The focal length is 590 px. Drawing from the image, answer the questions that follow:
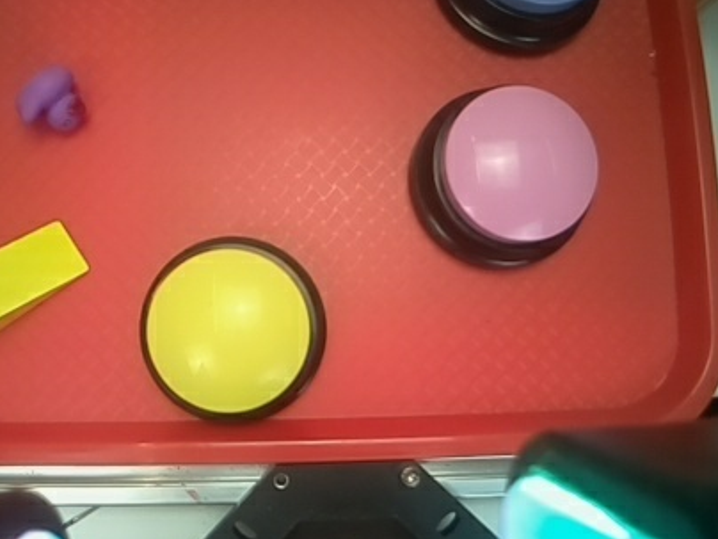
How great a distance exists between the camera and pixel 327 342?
29.1 centimetres

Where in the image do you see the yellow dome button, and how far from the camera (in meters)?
[231, 324], 0.246 meters

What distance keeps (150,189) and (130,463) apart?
0.443 ft

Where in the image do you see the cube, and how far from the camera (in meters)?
(13, 276), 0.259 meters

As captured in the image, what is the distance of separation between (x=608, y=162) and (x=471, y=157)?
95 millimetres

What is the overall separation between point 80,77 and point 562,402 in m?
0.300

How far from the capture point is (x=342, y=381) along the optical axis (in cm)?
28.9

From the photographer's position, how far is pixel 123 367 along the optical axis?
0.907ft

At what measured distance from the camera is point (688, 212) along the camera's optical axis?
0.318 metres

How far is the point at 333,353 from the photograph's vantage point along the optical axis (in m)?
0.290

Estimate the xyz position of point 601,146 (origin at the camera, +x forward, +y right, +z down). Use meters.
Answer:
(0.325, 0.129, -0.065)

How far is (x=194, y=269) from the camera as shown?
0.250 meters

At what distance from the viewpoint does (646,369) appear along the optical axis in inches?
12.25

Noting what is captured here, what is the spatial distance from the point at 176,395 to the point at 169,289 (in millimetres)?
46

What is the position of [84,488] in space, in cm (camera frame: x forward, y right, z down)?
(26.3, -13.2, 10.5)

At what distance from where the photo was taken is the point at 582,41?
1.090ft
